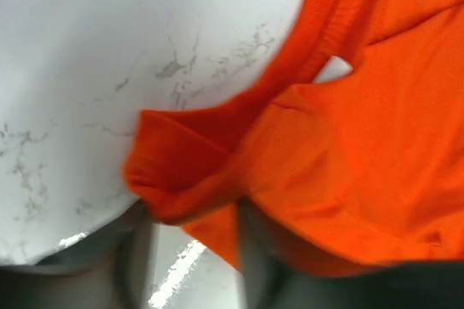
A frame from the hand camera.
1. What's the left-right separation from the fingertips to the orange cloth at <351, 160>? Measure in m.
About 0.097 metres right, I think.
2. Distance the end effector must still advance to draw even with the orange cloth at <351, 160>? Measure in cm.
Something like 4.7 centimetres.
